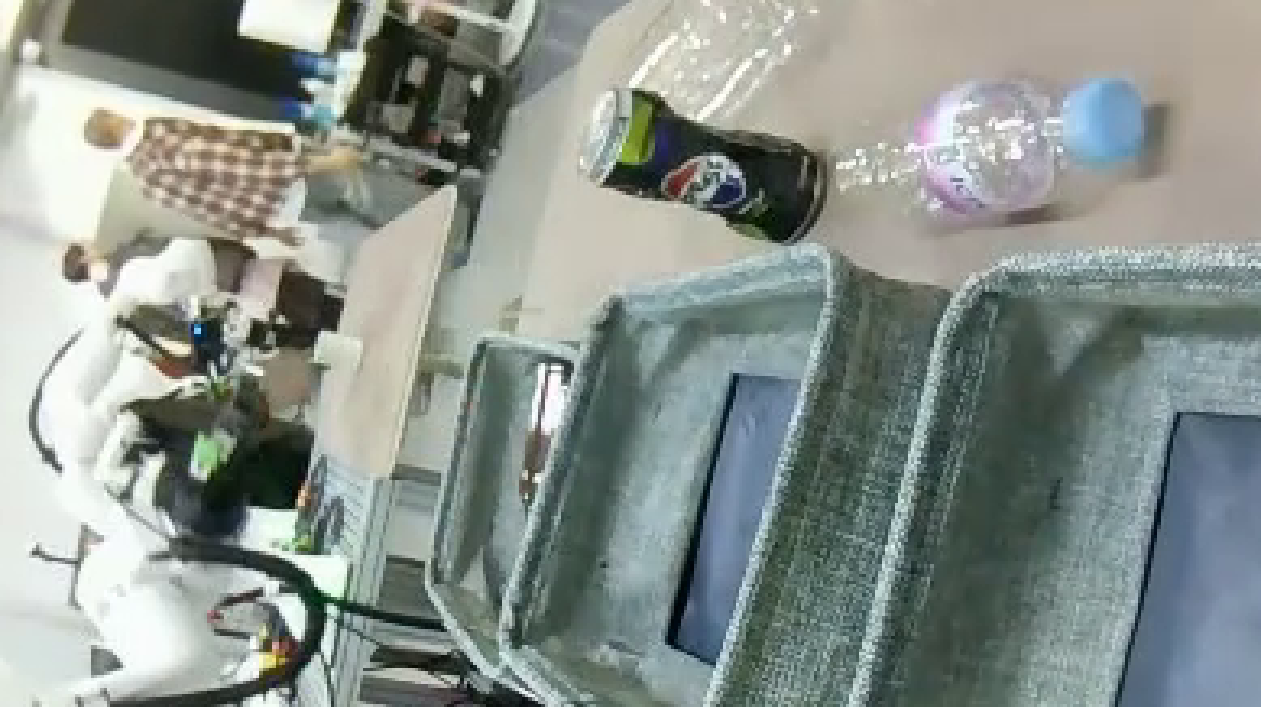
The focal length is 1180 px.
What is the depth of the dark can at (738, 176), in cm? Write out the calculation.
True size ≈ 13.8 cm
Edge pixels: (588, 126), (822, 204)
Size in pixels = √((822 - 588)² + (204 - 126)²) = 247 px
Depth = focal length · true size / size in pixels = 1180 · 13.8 / 247 = 65.9 cm
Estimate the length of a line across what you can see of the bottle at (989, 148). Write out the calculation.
True size ≈ 5.6 cm
Edge pixels: (977, 82), (1002, 216)
Size in pixels = √((1002 - 977)² + (216 - 82)²) = 136 px
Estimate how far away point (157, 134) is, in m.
4.310
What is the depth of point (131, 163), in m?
4.301
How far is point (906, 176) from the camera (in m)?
0.574
